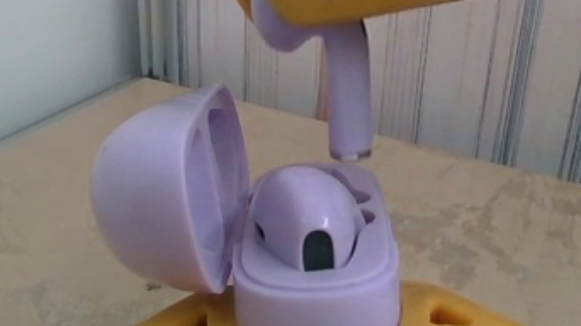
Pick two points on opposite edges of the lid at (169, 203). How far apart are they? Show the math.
Actual size ≈ 2.3 cm
Edge pixels: (169, 101), (169, 284)
Size in the image = 284 - 101 = 183 px
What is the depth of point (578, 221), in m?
0.600
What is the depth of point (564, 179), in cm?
73.9
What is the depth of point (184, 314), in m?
0.079
